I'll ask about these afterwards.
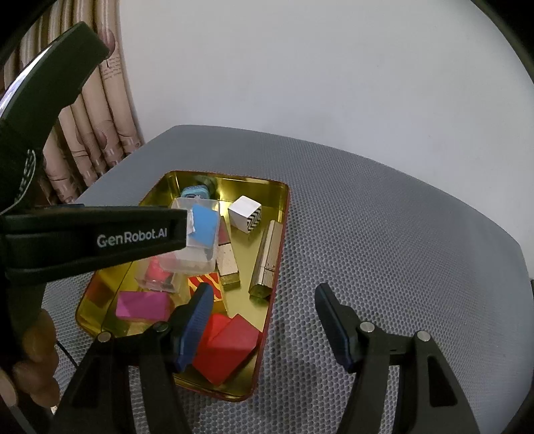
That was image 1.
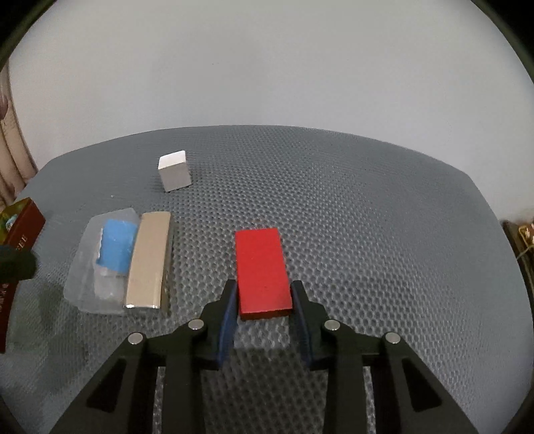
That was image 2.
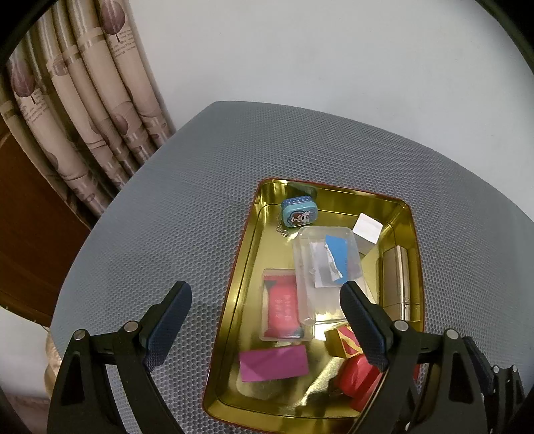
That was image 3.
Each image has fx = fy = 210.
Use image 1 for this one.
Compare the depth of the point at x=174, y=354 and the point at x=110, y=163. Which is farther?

point at x=110, y=163

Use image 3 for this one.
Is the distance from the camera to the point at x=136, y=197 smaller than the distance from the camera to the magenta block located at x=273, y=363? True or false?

False

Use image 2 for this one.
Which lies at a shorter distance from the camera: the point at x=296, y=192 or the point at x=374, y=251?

point at x=374, y=251

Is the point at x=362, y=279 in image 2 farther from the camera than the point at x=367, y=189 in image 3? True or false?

False

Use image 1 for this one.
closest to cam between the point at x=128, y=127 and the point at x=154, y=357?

point at x=154, y=357

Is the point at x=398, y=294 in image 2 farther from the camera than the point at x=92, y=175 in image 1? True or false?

False

